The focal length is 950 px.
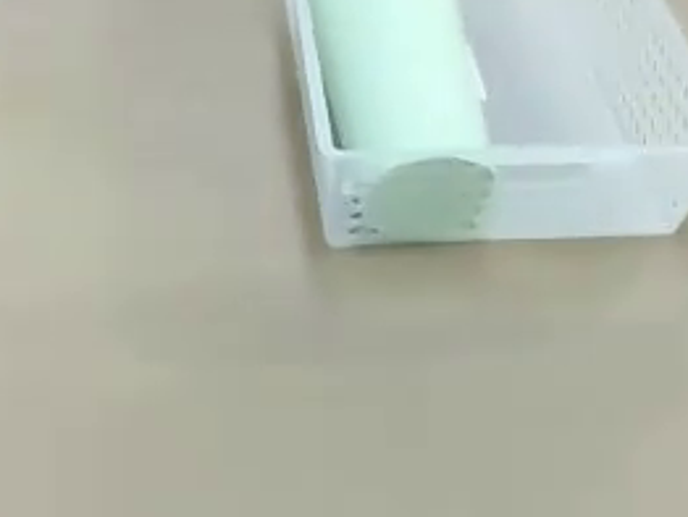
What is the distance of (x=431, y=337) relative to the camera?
1.410ft

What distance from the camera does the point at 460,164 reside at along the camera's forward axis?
414 mm

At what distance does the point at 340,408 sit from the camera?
0.40 metres

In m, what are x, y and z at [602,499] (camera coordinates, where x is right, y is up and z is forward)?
(0.105, -0.098, 0.371)

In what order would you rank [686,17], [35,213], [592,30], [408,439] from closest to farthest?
1. [408,439]
2. [35,213]
3. [592,30]
4. [686,17]

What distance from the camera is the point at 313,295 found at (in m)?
0.44

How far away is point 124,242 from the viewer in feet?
1.51

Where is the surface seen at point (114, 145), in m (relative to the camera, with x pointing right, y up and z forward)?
(-0.127, 0.063, 0.516)

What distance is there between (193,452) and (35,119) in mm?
252

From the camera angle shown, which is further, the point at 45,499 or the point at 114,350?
the point at 114,350

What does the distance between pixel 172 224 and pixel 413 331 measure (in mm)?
134

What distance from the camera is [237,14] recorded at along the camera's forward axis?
634mm

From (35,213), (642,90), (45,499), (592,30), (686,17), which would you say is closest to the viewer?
(45,499)

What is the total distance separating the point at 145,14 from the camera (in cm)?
62.6

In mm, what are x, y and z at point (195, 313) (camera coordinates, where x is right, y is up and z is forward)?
(-67, -25, 429)

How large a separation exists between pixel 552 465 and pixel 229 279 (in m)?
0.17

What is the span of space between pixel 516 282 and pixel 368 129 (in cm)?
10.4

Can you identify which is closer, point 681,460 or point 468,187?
point 681,460

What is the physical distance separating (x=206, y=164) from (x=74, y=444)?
189 mm

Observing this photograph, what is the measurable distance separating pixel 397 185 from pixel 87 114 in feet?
0.69

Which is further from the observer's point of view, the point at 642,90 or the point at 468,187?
the point at 642,90

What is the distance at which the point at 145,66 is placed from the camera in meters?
0.57

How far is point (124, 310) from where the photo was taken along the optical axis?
425 millimetres
